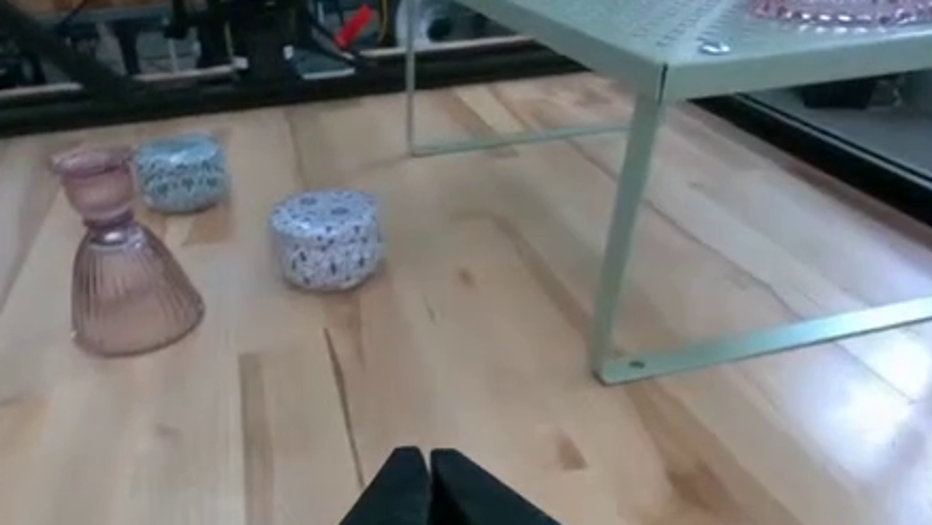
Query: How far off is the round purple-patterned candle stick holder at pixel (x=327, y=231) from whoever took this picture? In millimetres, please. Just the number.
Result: 359
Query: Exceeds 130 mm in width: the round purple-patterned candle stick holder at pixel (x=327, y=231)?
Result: no
